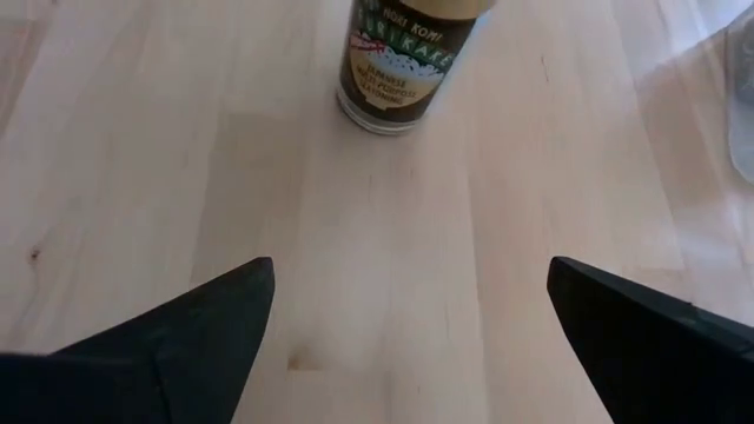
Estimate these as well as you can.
| wrist-cam vertical offset from the gripper axis to the jar at pixel (404, 58) (cm) | up: 6.1 |
| the jar at pixel (404, 58) camera depth (cm) | 16.7 |
